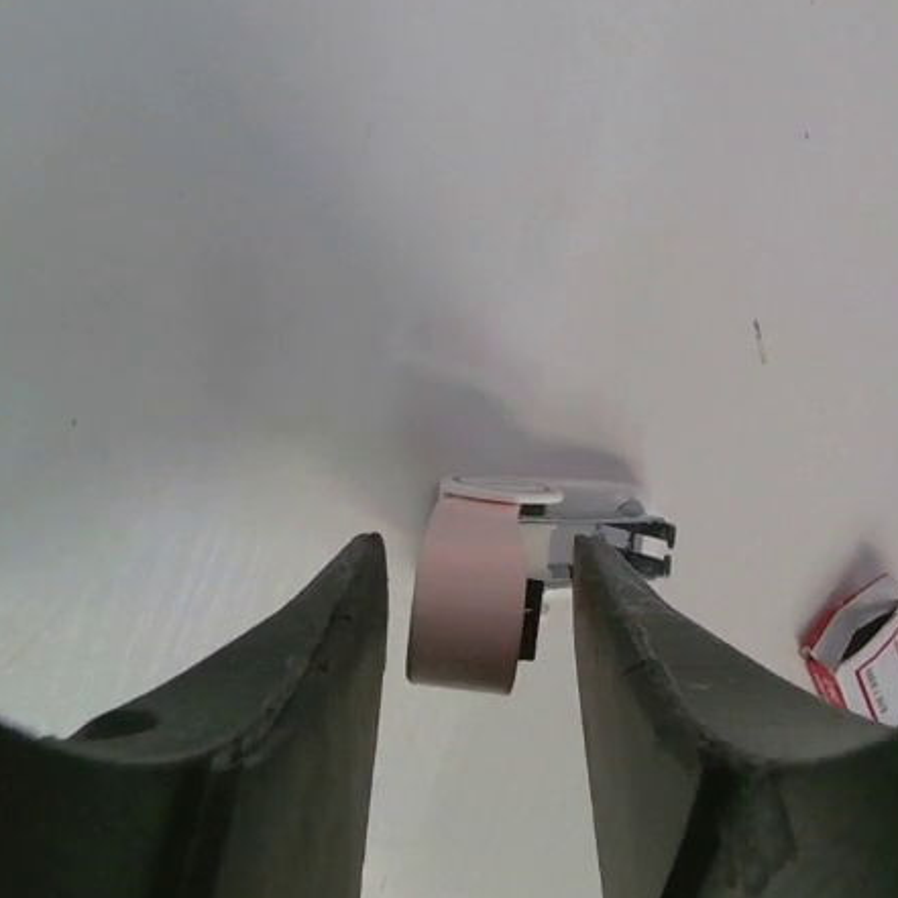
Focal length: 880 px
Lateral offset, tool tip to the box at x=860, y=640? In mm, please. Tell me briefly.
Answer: Relative to the jaws, the side-to-side position of the box at x=860, y=640 is 113 mm right.
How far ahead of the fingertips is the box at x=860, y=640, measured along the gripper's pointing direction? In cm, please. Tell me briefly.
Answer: The axial distance from the jaws to the box at x=860, y=640 is 4.2 cm.
